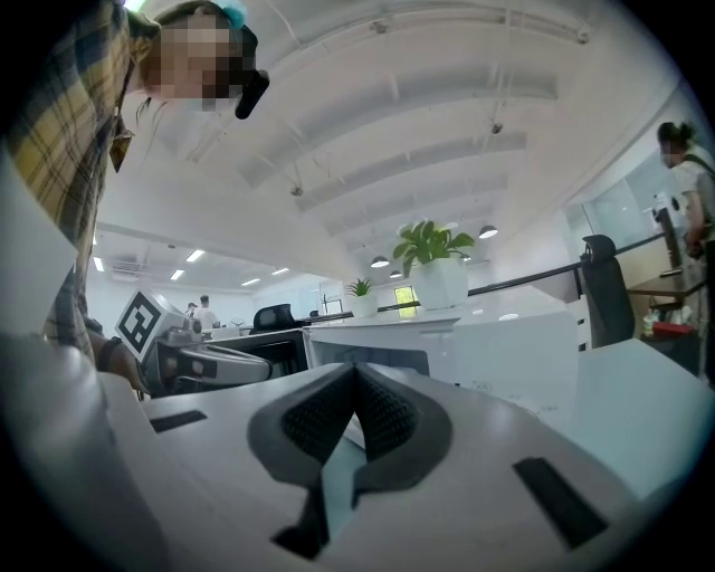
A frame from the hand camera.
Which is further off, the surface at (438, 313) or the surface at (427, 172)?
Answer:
The surface at (427, 172) is more distant.
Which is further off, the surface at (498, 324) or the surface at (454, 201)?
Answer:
The surface at (454, 201) is more distant.
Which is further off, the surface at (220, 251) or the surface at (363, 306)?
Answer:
The surface at (220, 251) is more distant.
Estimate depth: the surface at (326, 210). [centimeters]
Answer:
Approximately 394 centimetres.
